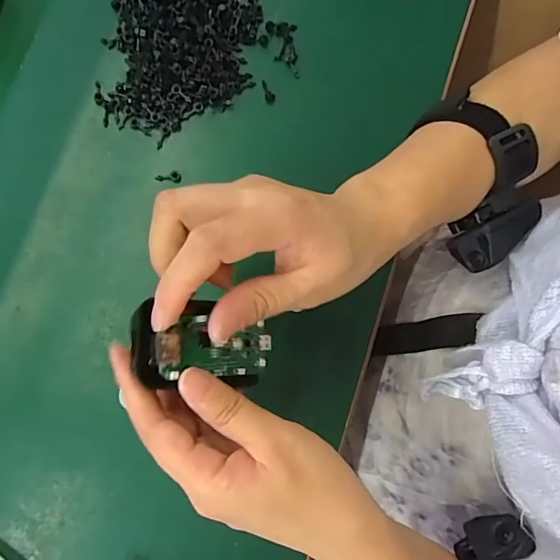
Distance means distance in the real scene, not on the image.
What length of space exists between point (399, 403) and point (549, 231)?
0.151 metres

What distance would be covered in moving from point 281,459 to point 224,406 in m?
0.035

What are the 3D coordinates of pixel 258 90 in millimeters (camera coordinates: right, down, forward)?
(-17, -138, 342)

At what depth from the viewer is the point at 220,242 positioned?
0.189 meters

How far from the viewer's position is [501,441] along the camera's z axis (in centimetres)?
22.4

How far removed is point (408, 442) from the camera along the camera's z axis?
0.326 metres

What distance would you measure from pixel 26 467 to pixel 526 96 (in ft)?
1.270

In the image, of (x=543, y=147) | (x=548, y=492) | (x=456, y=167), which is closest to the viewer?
(x=548, y=492)

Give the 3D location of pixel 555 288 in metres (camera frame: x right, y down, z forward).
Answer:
(0.133, 0.005, 0.227)

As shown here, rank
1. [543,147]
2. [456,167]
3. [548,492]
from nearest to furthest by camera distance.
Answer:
1. [548,492]
2. [456,167]
3. [543,147]

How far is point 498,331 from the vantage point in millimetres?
277

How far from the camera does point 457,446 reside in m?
0.303

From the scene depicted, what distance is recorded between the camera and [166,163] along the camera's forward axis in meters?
0.326

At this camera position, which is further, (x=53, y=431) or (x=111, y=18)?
(x=111, y=18)

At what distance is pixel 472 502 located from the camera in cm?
30.0

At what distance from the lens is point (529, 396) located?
9.06 inches

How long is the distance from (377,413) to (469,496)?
8.2 cm

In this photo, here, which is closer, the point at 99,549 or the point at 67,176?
the point at 99,549

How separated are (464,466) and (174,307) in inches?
8.86

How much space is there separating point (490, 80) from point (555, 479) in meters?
0.241

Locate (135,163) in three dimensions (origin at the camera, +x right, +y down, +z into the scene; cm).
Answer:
(-10.2, -8.1, 32.3)

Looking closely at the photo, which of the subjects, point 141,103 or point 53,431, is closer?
point 53,431

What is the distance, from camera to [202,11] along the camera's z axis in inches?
13.23
